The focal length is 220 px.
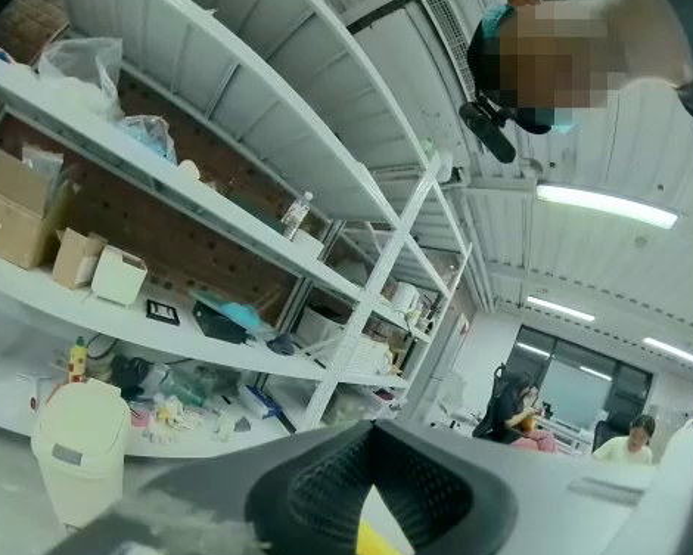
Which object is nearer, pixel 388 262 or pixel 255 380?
pixel 388 262

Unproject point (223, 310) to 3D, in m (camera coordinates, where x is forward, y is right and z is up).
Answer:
(0.729, -0.434, -0.108)

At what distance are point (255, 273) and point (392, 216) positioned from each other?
852 millimetres

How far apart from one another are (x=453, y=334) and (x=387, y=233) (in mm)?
1675

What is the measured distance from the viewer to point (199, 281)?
1.11 m

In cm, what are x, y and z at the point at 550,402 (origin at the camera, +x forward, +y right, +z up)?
(307.9, 423.9, -248.8)

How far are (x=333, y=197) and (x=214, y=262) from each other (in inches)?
28.84

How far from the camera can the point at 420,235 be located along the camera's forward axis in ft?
6.39

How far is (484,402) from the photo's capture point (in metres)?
3.74

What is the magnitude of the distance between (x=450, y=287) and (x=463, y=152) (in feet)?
3.80

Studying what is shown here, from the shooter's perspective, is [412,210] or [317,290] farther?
[317,290]

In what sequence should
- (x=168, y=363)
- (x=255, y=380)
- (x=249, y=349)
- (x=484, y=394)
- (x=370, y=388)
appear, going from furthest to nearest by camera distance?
(x=484, y=394), (x=370, y=388), (x=255, y=380), (x=168, y=363), (x=249, y=349)

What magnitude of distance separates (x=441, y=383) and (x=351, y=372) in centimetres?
189.4

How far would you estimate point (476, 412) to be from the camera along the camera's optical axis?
3.71m

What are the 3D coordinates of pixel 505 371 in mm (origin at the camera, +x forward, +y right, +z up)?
(1715, 1525, -875)

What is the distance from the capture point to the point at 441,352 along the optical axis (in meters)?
2.25

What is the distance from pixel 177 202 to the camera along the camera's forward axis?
89.9cm

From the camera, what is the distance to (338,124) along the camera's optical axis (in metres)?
1.21

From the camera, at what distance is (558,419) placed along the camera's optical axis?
2780mm

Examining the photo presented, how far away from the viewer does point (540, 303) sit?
2896 mm

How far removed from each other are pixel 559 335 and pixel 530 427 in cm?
382.2

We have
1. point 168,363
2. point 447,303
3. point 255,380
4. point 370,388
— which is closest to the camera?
point 168,363

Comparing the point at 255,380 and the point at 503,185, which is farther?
the point at 503,185
